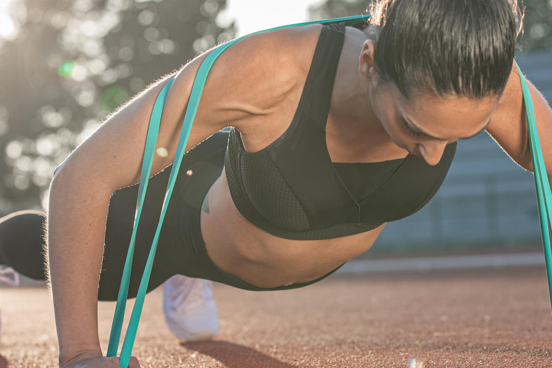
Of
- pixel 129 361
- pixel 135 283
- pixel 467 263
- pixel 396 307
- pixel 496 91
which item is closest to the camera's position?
pixel 496 91

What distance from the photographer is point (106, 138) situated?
1986 millimetres

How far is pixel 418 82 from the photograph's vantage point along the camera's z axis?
66.0 inches

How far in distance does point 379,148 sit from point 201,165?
0.73 metres

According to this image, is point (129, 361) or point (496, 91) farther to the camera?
point (129, 361)

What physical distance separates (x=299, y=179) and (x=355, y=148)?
6.8 inches

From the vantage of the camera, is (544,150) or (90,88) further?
(90,88)

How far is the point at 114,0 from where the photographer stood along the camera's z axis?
32.8 m

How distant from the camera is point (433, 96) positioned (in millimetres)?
1674

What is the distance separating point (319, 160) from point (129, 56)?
3093 centimetres

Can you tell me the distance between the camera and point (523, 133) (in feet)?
7.94

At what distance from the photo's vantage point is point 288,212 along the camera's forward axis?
215 cm

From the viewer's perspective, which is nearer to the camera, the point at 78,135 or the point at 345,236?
the point at 345,236

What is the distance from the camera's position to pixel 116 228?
2.56 metres

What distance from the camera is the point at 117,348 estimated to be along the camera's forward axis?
6.80 feet

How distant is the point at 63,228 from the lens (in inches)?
77.7

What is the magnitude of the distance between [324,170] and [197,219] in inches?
22.7

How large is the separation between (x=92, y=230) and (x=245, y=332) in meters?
2.06

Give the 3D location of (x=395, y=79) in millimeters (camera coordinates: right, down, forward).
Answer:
(252, -222, 1730)

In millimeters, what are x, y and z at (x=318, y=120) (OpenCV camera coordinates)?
(106, -159, 2030)

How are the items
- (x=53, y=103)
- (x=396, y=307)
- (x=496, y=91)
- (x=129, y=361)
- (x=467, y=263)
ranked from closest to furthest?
(x=496, y=91)
(x=129, y=361)
(x=396, y=307)
(x=467, y=263)
(x=53, y=103)

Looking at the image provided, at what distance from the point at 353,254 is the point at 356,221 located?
9.1 inches

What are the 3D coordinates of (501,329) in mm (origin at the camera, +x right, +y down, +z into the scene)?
(984, 635, 3565)
